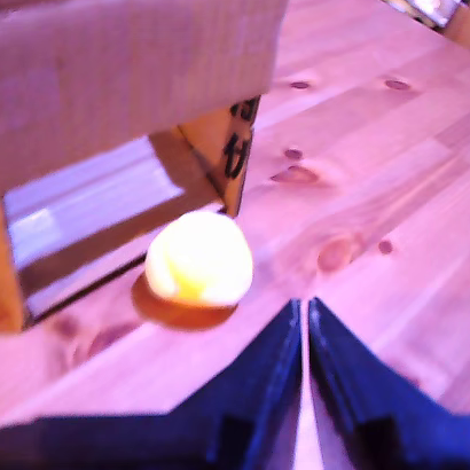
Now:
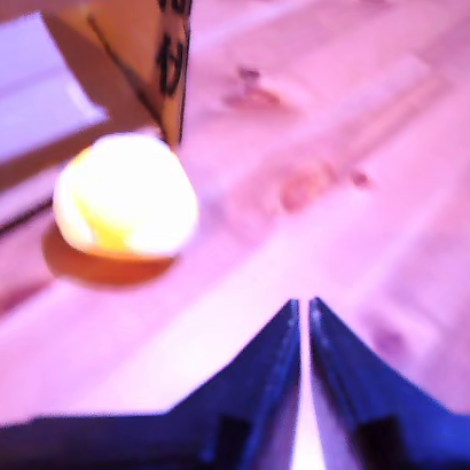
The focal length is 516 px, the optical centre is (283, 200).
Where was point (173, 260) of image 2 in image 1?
[233, 309]
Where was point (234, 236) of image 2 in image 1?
[281, 292]
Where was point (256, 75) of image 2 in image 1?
[299, 155]
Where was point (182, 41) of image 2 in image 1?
[247, 140]
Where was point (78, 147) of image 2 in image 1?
[163, 218]
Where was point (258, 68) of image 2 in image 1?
[301, 149]
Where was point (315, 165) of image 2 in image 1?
[348, 234]
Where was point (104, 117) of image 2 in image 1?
[182, 193]
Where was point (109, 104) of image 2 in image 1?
[185, 183]
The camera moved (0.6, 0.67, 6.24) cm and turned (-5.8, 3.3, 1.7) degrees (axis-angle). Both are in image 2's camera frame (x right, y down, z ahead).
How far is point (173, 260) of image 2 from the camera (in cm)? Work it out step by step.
Match in image 1: (233, 309)
Lens distortion: small
Without the rotation = (233, 309) rotated by (5.8, -3.3, -1.7) degrees = (206, 258)
Disparity in x = 206 − 173 = 33 px
Pixels from centre = 206 − 283 = -77 px
Depth = (focal length × move right − pixels from centre × move ahead) / disparity = (516 × 0.6 − (-77) × 6.24) / 33 = (309.6 − (-480.48)) / 33 = 790.08 / 33 = 23.9 cm
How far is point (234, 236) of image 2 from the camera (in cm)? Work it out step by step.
Match in image 1: (281, 292)
Lens distortion: small
Without the rotation = (281, 292) rotated by (5.8, -3.3, -1.7) degrees = (253, 239)
Disparity in x = 253 − 234 = 19 px
Pixels from centre = 253 − 283 = -30 px
Depth = (focal length × move right − pixels from centre × move ahead) / disparity = (516 × 0.6 − (-30) × 6.24) / 19 = (309.6 − (-187.2)) / 19 = 496.8 / 19 = 26.1 cm
